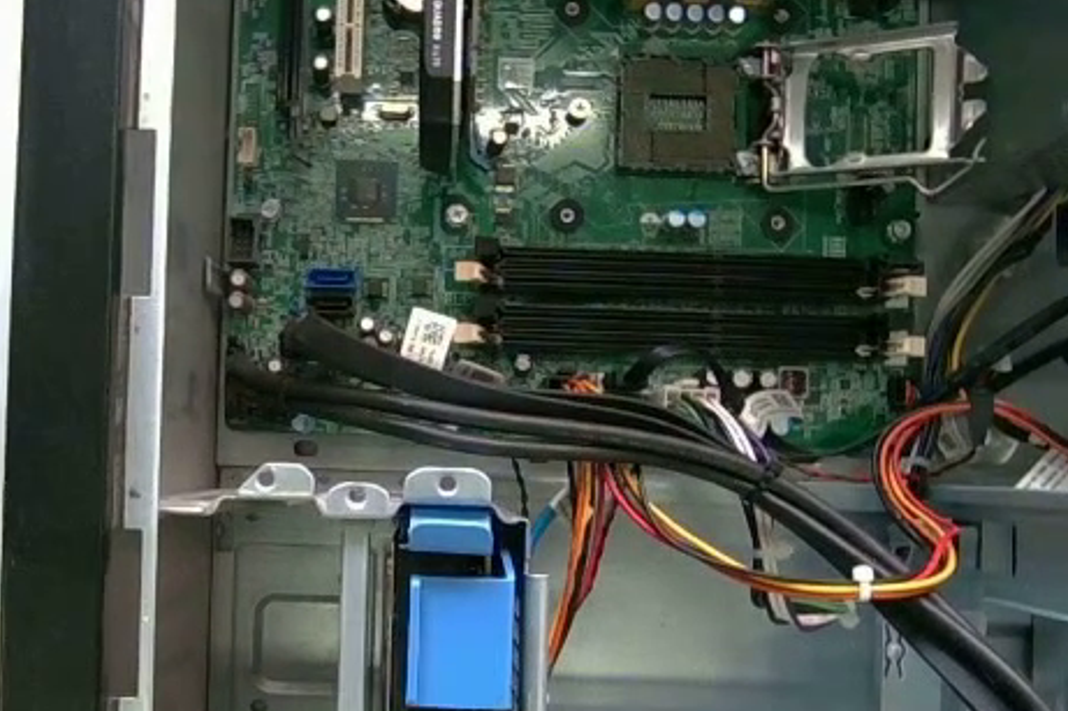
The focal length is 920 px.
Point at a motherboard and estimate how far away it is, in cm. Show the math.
Pixel: (508, 160)
Opposite edges: (229, 139), (814, 165)
Apparent span = √((814 − 229)² + (165 − 139)²) = 586 px
Actual span ≈ 20.7 cm
Distance = focal length × actual span ÷ apparent span = 920 × 20.7 ÷ 586 = 32.5 cm
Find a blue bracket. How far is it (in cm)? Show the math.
Pixel: (462, 617)
Opposite edges: (461, 508), (461, 709)
Apparent span = 709 − 508 = 201 px
Actual span ≈ 4.1 cm
Distance = focal length × actual span ÷ apparent span = 920 × 4.1 ÷ 201 = 18.8 cm
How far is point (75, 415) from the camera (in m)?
0.169
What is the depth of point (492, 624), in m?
0.185
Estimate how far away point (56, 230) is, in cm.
17.0
